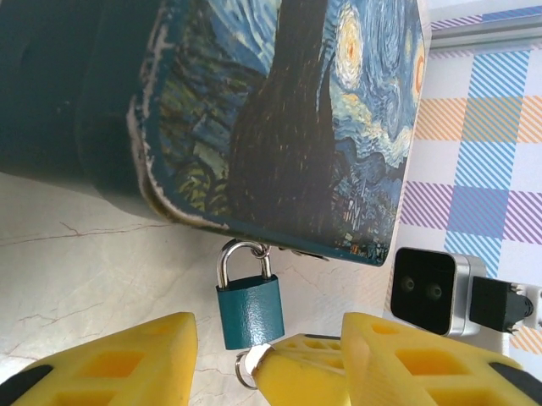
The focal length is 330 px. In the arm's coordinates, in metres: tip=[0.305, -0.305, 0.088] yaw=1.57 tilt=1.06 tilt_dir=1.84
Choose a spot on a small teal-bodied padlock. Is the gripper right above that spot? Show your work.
Small teal-bodied padlock: pixel (249, 300)
Going straight down, the gripper lands at: (113, 278)
Gap right in the picture ~ 0.023 m
Gap up in the picture ~ -0.008 m
Picture right, in the arm's axes = (cos(yaw), sin(yaw)) = (cos(1.57), sin(1.57)) = (0.001, 1.000)
Picture up, in the arm's axes = (-sin(yaw), cos(yaw)) = (-1.000, 0.001)
Move = gap right * picture right + gap up * picture up = 0.023 * (0.001, 1.000) + (-0.008) * (-1.000, 0.001) = (0.008, 0.023) m
New position = tip + move = (0.305, -0.305) + (0.008, 0.023) = (0.313, -0.282) m
Length of the move = sqrt(0.008**2 + 0.023**2) = 0.024 m
Lined up (within 0.02 m)? 0.024 >= 0.02, so no
